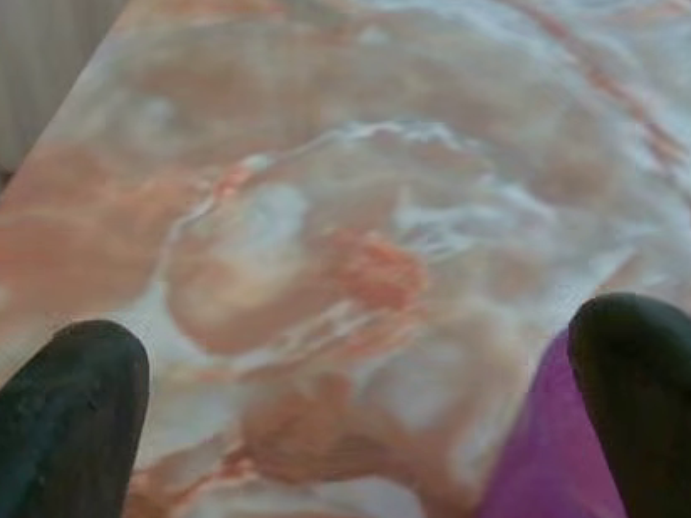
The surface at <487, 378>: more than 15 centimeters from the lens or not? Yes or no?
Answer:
yes
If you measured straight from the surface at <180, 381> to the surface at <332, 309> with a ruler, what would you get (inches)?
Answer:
Roughly 2.6 inches.
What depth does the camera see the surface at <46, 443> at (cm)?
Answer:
6.7 centimeters.
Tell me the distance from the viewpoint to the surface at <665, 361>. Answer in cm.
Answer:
8.5 centimeters, roughly.
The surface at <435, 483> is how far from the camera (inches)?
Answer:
Estimated at 8.7 inches.
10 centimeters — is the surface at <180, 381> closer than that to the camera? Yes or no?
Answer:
no
